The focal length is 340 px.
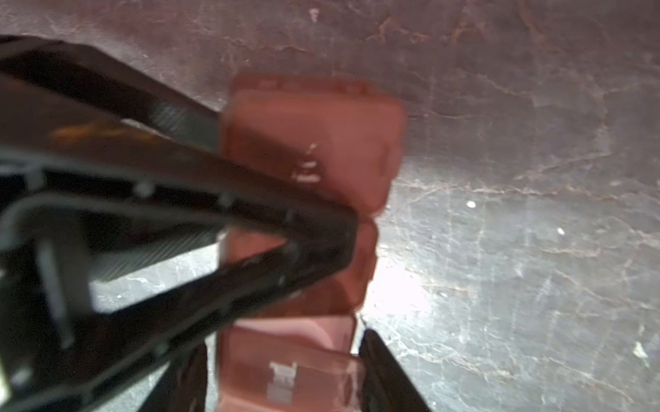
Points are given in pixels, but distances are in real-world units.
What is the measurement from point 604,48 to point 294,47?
0.424 ft

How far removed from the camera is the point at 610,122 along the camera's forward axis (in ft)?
0.522

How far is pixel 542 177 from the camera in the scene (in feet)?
0.553

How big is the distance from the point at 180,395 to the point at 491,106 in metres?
0.157

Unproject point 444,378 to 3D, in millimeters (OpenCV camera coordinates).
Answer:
(58, 83, 204)

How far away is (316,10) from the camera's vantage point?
0.155 metres

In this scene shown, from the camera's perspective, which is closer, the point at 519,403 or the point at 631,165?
the point at 631,165

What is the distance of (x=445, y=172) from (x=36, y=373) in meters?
0.162

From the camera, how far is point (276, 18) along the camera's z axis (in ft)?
0.516

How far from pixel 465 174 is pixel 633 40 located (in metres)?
0.078

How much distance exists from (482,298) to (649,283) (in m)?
0.066

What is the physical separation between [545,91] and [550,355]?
11.9 cm

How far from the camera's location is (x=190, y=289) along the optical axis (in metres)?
0.077

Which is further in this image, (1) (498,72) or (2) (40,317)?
(1) (498,72)

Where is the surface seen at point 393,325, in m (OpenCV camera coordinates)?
(0.032, 0.058, 0.198)

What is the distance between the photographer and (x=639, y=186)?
0.544 ft

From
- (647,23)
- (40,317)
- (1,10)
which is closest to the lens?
(40,317)

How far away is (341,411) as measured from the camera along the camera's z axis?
97 millimetres

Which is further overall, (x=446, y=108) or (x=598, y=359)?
(x=598, y=359)

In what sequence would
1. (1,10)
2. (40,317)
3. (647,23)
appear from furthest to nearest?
(1,10) > (647,23) > (40,317)

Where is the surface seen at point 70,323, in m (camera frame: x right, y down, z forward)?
(-0.050, 0.021, 0.062)

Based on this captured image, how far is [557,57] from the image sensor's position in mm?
153

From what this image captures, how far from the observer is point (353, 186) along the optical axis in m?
0.080
